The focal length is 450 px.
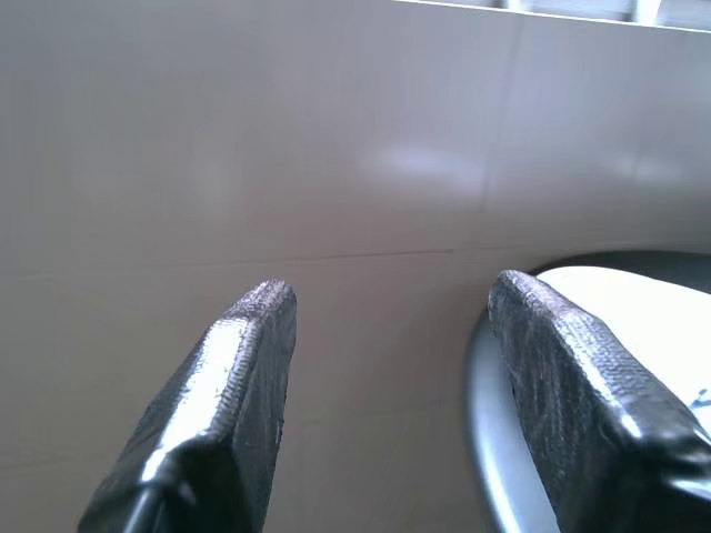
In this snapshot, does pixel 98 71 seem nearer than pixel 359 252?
Yes

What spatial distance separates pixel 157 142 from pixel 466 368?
0.963 ft

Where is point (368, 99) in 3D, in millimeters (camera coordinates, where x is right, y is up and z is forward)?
(11, 136, 377)

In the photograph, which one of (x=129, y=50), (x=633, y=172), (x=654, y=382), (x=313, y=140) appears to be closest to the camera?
(x=654, y=382)

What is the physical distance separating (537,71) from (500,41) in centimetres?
4.9

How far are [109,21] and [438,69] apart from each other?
0.250m

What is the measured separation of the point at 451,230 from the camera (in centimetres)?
46.4

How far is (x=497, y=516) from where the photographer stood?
0.228 m

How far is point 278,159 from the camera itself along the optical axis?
380 millimetres

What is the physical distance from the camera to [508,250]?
496 mm

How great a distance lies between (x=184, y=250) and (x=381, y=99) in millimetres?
215

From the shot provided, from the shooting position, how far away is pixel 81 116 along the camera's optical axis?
32.7 centimetres

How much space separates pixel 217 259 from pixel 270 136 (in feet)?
0.400

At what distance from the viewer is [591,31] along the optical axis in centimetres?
40.5

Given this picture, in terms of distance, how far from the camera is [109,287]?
1.302ft

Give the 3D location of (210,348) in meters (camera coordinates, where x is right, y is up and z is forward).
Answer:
(-0.022, -0.013, 0.069)

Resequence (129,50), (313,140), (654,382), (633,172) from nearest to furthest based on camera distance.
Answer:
1. (654,382)
2. (129,50)
3. (313,140)
4. (633,172)

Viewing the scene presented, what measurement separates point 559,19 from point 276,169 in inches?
11.02

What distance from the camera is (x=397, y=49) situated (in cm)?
36.5

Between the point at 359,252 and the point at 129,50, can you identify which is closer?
the point at 129,50

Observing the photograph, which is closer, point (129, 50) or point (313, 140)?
point (129, 50)

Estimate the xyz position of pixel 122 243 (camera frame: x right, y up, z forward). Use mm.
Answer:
(-198, 15, 381)

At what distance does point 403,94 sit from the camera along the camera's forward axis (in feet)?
1.259
